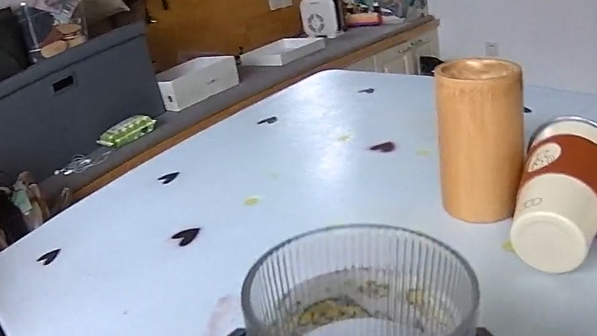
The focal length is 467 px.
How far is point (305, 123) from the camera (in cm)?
63.2
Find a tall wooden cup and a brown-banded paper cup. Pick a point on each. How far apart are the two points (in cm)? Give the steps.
Tall wooden cup: at (479, 136), depth ≈ 33.8 cm
Brown-banded paper cup: at (560, 193), depth ≈ 29.3 cm
Difference across the image ≈ 6.4 cm
Depth difference = 33.8 - 29.3 = 4.5 cm
Distance = sqrt(difference across the image^2 + depth difference^2) = sqrt(6.4^2 + 4.5^2) = 7.8 cm
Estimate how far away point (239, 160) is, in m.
0.555
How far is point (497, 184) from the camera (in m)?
0.355
